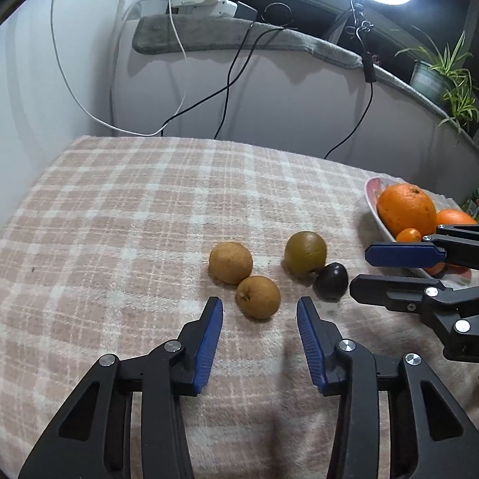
Question: Suppose a toy car drives from the plaid cloth near (97, 265) straight to the photo's right side. Does it have to cross the middle of the photo?
Answer: yes

Question: Suppose the photo fades out column by column, beginning on the right. Is the plaid cloth near (97, 265) gone before the middle of the picture?
Answer: no

